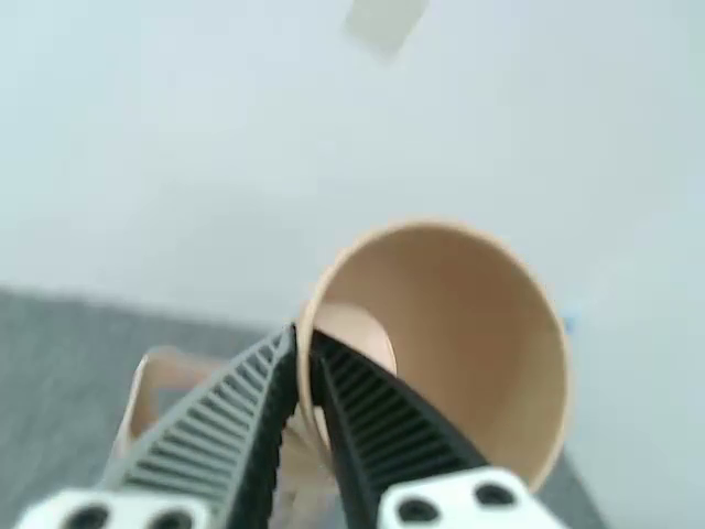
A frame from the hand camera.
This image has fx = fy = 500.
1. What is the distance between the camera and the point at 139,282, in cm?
The point at 139,282 sits about 58.0 cm away.
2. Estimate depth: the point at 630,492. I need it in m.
Looks like 0.644 m.
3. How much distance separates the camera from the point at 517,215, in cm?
Estimated at 66.1 cm.
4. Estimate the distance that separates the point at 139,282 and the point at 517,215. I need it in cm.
Close to 48.0 cm.
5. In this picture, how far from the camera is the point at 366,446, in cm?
Around 9.0 cm.
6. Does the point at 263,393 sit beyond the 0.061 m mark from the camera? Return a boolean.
true
